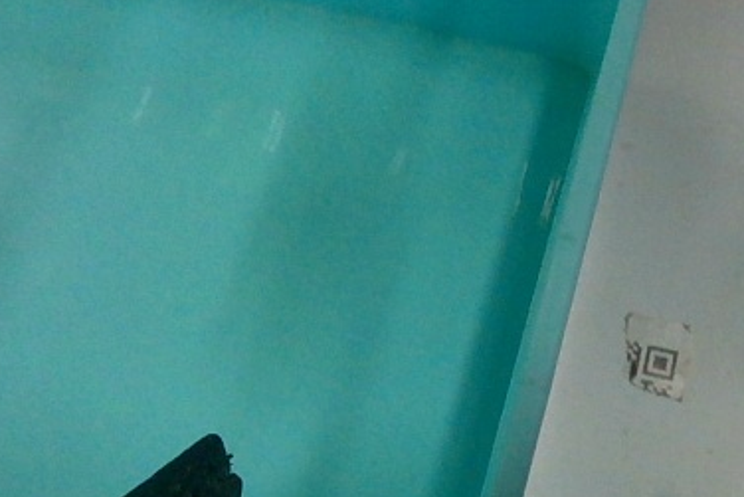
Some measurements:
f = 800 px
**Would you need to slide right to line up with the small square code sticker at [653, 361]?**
Yes

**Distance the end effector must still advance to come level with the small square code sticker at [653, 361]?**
8.4 cm or so.

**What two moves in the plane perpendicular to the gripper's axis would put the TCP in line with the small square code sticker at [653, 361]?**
Move 3.0 cm right and 4.4 cm down.

